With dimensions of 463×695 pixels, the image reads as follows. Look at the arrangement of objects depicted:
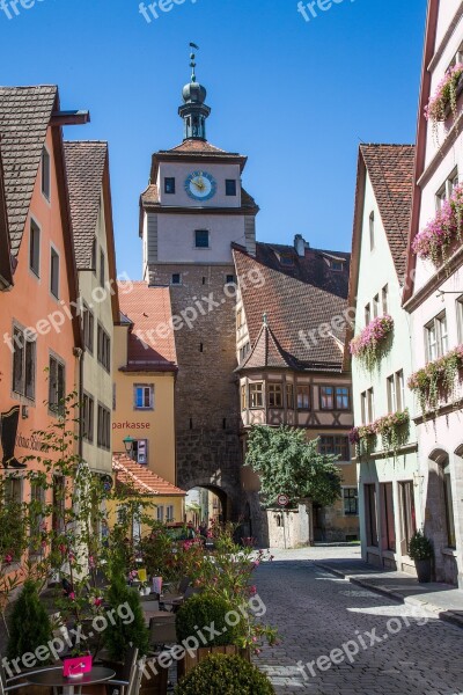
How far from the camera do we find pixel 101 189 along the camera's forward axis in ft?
81.5

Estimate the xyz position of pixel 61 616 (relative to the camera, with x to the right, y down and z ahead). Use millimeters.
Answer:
(-1535, 2437, 7719)

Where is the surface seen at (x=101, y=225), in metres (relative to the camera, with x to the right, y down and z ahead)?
(-4.02, -3.77, 26.31)

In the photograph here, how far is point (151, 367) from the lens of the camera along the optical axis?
130ft

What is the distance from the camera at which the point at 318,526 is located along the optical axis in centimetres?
4144

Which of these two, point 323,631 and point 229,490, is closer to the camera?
point 323,631

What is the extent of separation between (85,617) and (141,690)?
1.99m

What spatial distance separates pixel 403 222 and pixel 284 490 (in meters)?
17.5

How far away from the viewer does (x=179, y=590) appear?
12.5 metres

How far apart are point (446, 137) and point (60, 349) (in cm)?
982

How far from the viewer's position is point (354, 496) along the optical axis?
137ft

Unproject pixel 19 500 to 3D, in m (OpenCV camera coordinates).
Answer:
(-3.85, 2.78, 15.44)

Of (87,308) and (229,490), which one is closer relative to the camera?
(87,308)

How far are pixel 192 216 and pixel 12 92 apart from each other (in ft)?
102

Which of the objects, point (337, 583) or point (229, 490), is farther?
point (229, 490)

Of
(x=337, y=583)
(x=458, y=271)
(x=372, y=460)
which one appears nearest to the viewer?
(x=458, y=271)

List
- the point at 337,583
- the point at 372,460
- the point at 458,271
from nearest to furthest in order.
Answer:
the point at 458,271 → the point at 337,583 → the point at 372,460

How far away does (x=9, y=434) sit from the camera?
47.5ft

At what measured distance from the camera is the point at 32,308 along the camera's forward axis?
16953 millimetres

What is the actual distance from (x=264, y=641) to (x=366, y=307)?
51.0 feet

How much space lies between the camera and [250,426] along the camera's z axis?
140 ft

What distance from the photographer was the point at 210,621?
7.67 m

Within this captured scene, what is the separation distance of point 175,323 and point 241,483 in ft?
31.5
